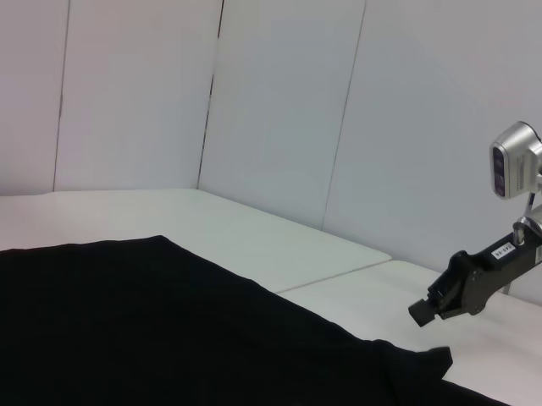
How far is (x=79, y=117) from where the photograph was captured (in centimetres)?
102.4

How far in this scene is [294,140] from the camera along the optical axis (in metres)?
1.132

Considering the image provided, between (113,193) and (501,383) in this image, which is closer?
(501,383)

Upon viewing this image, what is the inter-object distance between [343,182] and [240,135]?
0.292m

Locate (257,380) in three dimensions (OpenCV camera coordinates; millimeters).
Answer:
(-7, 157, 468)

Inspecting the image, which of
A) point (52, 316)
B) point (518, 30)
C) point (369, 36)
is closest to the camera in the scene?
point (52, 316)

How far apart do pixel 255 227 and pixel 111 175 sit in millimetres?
341

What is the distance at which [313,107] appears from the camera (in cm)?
109.4

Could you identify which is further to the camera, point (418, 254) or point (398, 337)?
point (418, 254)

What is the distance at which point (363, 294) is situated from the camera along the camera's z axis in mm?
760

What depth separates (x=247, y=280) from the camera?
71.0cm

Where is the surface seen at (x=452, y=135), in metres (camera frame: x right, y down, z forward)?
(0.333, -0.126, 0.922)

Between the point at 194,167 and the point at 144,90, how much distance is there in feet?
0.796

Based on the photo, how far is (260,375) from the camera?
47.6cm

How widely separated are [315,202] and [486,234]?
0.351 m

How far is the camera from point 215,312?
0.590m

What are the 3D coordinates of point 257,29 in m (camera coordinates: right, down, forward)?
(-0.016, -0.400, 1.165)

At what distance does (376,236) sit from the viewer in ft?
3.382

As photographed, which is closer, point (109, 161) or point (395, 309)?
point (395, 309)

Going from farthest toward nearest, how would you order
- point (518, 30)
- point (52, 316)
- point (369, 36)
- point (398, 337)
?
point (369, 36), point (518, 30), point (398, 337), point (52, 316)

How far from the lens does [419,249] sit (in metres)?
0.979

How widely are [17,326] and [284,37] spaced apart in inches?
33.14

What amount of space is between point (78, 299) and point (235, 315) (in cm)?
17.3
